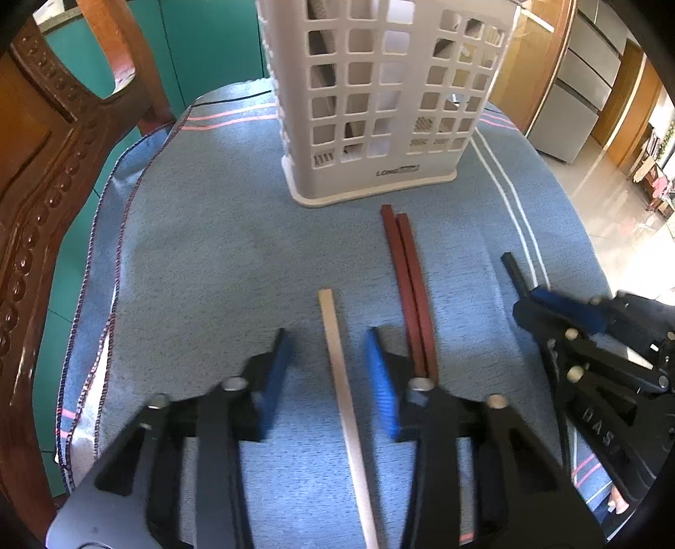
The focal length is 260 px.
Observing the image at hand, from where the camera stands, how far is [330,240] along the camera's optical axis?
15.2 cm

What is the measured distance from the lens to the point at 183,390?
0.343 feet

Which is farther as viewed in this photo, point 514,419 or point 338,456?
point 338,456

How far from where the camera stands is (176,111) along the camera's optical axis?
2.933 feet

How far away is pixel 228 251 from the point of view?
145mm

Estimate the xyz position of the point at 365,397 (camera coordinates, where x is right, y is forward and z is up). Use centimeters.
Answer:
(1.9, 11.1, -5.9)

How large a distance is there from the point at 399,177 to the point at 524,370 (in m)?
0.15

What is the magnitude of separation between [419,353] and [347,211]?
3.80 inches

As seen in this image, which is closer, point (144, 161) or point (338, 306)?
point (338, 306)

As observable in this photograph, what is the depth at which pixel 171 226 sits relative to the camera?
0.478 feet

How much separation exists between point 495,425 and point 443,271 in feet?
0.32

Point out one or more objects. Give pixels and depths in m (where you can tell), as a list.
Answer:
- white lattice utensil basket [380, 106]: 0.113 m
- blue cloth [203, 262]: 0.139 m
- pale wooden chopstick [333, 330]: 0.126 m
- carved wooden chair [38, 178]

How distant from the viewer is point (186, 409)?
0.229 feet

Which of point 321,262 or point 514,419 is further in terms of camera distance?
point 321,262

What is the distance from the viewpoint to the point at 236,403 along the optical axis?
71 millimetres

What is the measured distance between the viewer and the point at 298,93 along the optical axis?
97 millimetres

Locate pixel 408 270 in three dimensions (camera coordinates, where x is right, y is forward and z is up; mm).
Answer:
(46, 140, 1)

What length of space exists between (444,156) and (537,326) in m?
0.13
